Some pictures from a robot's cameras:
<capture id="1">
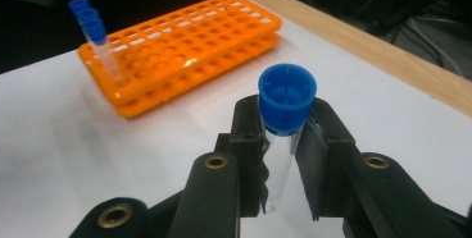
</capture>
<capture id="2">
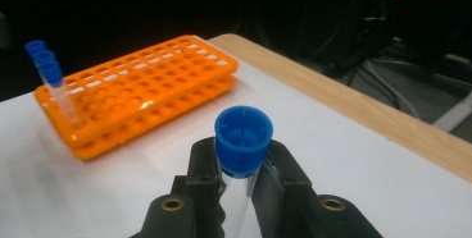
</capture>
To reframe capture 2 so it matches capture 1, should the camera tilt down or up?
down

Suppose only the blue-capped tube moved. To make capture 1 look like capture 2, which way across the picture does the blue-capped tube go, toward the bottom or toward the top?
toward the bottom

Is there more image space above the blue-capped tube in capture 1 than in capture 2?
no

